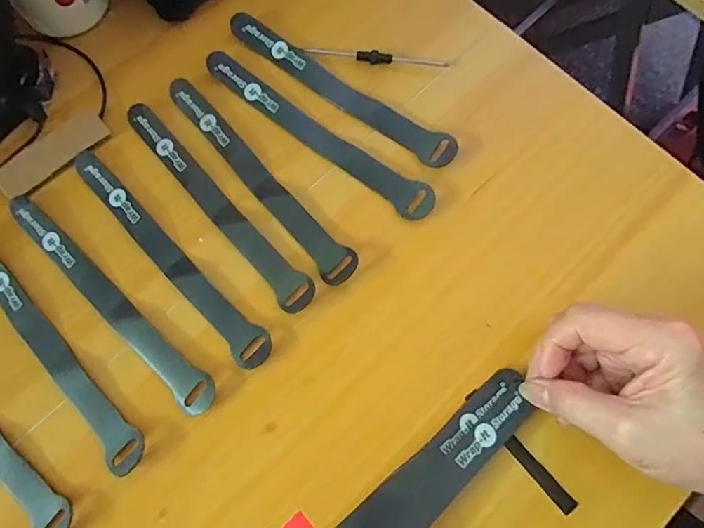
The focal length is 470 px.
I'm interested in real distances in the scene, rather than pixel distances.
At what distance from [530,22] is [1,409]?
1.15m

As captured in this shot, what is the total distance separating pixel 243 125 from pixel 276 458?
9.00 inches

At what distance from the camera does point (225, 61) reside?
1.122 feet

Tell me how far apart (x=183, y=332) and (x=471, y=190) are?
0.721ft

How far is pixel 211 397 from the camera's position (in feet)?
0.94

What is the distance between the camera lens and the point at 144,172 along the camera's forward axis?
0.32 meters

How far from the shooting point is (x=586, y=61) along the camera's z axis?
3.478 ft

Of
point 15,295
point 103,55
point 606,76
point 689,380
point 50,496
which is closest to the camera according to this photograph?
point 689,380

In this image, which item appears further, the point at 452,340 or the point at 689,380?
the point at 452,340

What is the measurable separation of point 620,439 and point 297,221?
21.7cm

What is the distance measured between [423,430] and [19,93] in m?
0.36

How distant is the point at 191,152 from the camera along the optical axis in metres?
0.33

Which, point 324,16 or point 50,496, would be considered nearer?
point 50,496

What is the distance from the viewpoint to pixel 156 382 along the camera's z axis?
0.29 metres

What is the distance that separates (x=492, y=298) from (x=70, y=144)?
0.31m

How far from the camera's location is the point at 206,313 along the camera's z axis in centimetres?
30.1

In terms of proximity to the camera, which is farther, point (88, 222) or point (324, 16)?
point (324, 16)

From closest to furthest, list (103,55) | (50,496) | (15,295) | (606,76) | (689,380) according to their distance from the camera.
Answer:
(689,380)
(50,496)
(15,295)
(103,55)
(606,76)

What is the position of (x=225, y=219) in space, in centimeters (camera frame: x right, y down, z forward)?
(-8.9, -3.1, 31.9)

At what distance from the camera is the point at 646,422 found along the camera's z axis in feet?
0.81

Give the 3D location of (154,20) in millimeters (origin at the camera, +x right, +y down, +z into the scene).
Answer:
(-158, -194, 353)

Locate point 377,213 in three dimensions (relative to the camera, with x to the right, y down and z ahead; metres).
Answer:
(0.016, -0.035, 0.328)

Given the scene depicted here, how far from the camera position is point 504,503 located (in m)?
0.30
